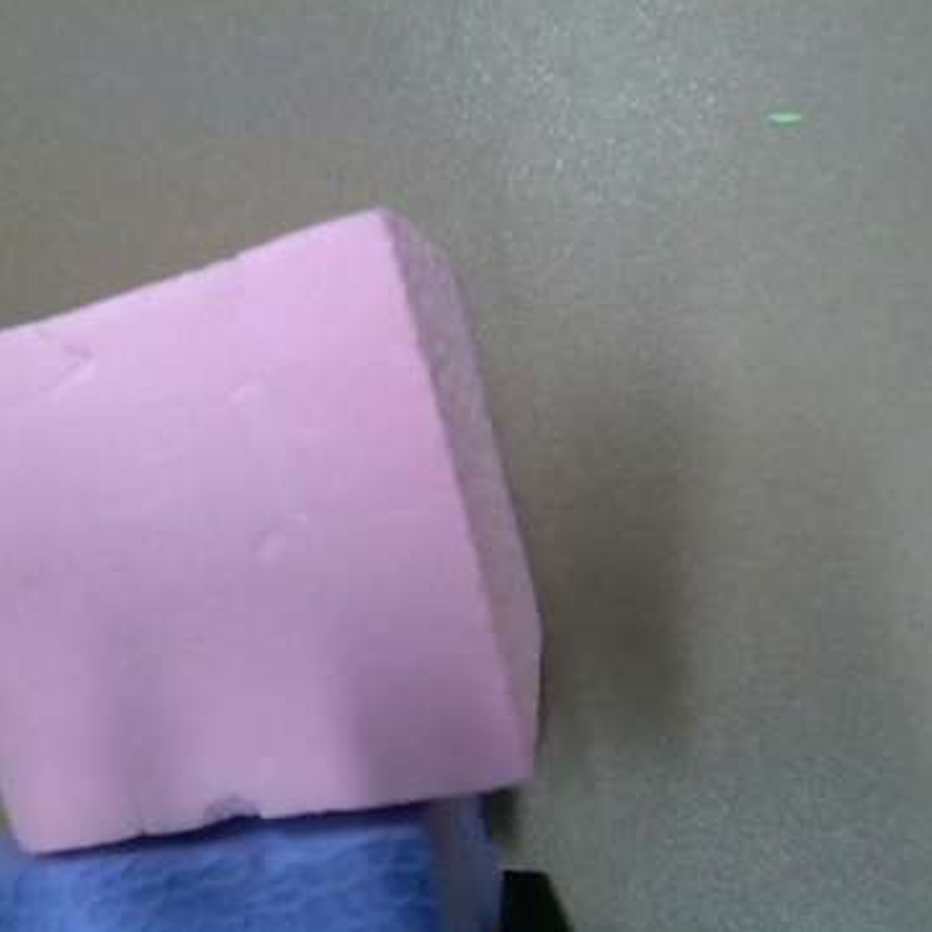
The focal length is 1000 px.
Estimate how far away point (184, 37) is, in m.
0.153
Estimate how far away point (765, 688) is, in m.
0.155
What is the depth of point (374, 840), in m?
0.108
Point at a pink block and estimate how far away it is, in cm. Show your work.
Pixel: (209, 513)
Edge pixels: (142, 288), (313, 812)
Span in pixels = √((313 − 142)² + (812 − 288)²) = 551 px
True span ≈ 5.8 cm
Distance = focal length × true span / span in pixels = 1000 × 5.8 / 551 = 10.5 cm
